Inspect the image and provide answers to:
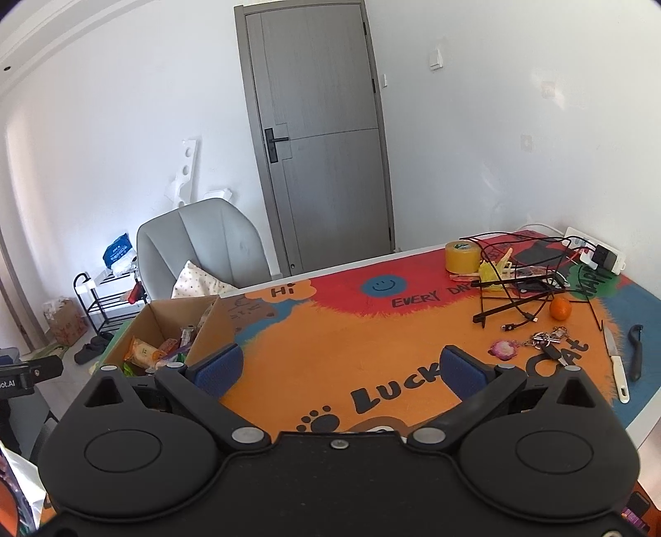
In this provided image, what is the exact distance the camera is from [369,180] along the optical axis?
2.036 metres

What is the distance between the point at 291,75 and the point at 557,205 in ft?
5.523

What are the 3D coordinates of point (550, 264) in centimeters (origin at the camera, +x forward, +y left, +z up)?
(57.7, -47.1, 1.7)

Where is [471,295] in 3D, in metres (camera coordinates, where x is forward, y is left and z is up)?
(0.537, -0.245, -0.043)

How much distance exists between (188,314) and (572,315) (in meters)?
0.668

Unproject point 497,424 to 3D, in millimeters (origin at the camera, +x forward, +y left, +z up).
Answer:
(56, -35, -34)

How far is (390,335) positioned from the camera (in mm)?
477

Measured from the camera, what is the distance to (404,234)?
2.027 meters

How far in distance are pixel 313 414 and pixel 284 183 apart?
5.818 ft

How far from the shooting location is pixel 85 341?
1.763m

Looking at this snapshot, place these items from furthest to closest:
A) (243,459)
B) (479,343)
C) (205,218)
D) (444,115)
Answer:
(444,115)
(205,218)
(479,343)
(243,459)

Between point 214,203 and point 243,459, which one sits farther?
point 214,203

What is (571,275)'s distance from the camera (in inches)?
21.06

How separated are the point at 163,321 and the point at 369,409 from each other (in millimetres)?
383

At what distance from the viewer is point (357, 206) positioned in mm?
2099

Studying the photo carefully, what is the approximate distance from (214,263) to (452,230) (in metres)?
1.040

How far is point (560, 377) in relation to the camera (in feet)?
0.233

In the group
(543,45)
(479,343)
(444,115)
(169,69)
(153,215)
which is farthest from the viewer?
(153,215)

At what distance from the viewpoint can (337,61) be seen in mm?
1658

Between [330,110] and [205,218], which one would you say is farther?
[330,110]

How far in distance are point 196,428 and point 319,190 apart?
2028 millimetres

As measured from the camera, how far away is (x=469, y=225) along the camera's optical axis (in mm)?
1209
